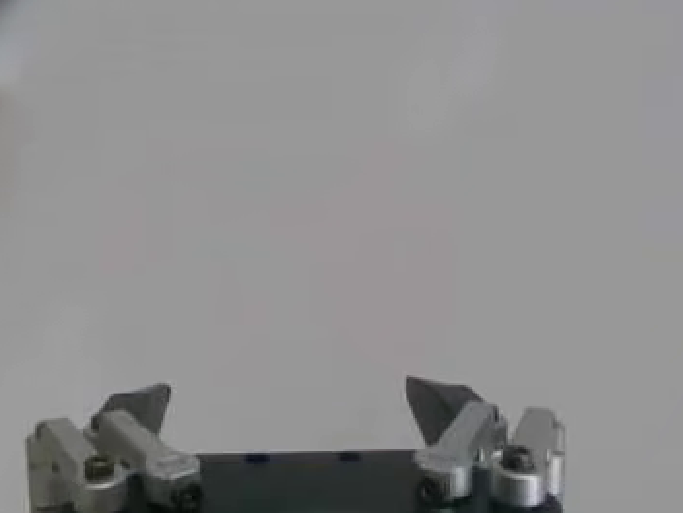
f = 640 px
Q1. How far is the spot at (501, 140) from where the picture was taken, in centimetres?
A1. 41.7 centimetres

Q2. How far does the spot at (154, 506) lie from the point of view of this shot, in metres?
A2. 0.146 metres

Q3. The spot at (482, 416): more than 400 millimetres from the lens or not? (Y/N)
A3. N

